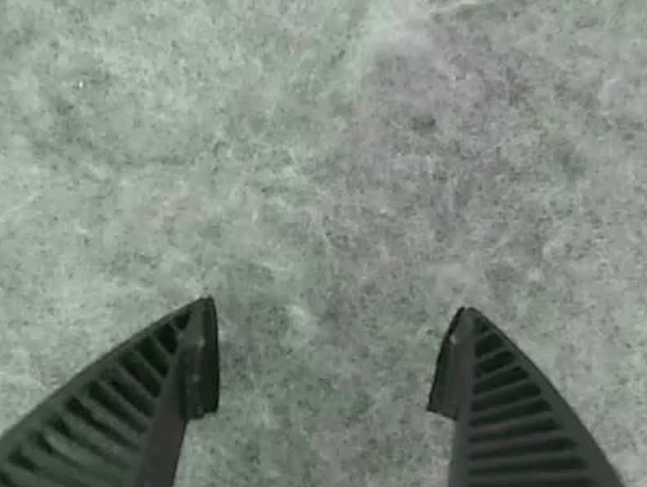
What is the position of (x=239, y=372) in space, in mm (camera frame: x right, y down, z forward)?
(-16, 24, 137)

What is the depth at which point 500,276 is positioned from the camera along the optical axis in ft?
0.49

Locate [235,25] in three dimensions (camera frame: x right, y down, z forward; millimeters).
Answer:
(-17, -43, 143)

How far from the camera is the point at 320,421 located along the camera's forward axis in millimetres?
140

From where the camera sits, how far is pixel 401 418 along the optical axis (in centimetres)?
14.3

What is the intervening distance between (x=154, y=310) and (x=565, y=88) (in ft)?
0.31

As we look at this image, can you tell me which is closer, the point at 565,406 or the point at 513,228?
the point at 565,406

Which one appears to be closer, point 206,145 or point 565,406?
point 565,406

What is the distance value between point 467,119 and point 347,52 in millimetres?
28

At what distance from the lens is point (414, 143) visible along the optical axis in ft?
0.49

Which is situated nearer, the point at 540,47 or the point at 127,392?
the point at 127,392

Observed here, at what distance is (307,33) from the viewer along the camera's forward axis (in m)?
0.15

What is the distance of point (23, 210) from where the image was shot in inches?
5.18

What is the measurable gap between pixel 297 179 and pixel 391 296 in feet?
0.10

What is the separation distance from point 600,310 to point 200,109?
0.09 metres

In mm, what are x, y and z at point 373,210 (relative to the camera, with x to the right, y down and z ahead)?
(10, -7, 146)

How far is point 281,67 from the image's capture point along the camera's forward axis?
0.14m

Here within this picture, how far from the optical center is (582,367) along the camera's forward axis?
0.499 feet

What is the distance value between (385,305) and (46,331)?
0.06m

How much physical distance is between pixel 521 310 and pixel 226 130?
0.223 feet

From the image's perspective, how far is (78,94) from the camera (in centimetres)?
13.5
